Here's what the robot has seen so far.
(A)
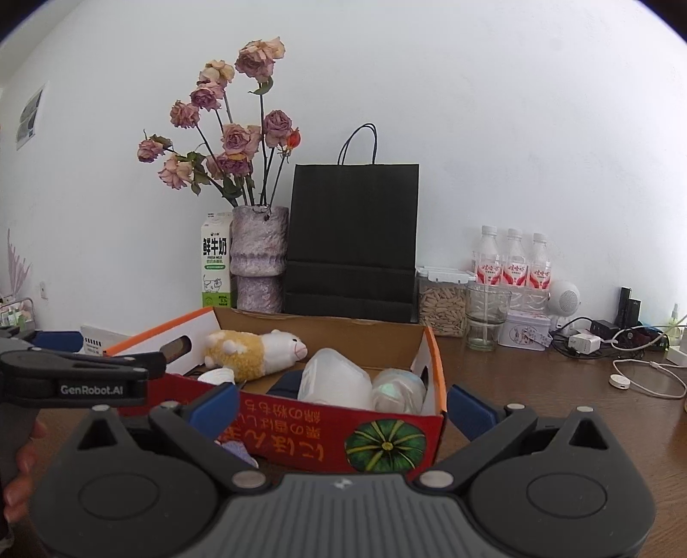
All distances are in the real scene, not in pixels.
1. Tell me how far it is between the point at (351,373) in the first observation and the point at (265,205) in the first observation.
45.8 cm
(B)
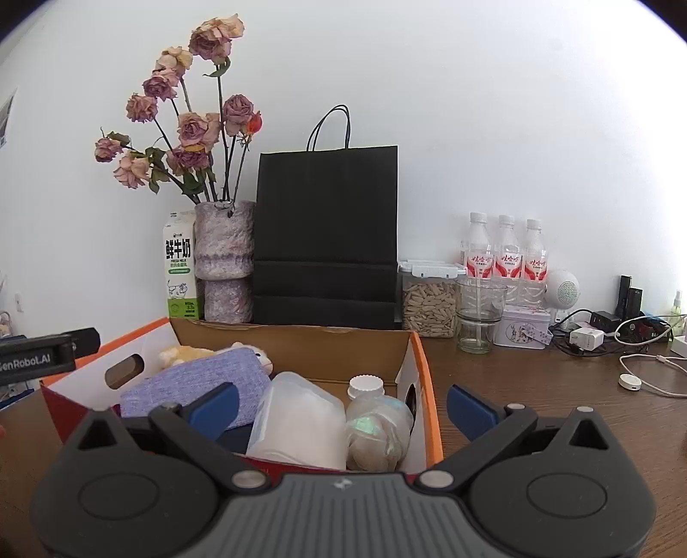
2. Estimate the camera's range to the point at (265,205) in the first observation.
61.8 cm
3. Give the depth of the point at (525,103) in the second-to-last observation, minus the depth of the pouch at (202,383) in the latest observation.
28.5 cm
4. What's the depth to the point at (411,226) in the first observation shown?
56.1 cm
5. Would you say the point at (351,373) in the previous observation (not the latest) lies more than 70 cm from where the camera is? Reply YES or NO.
NO
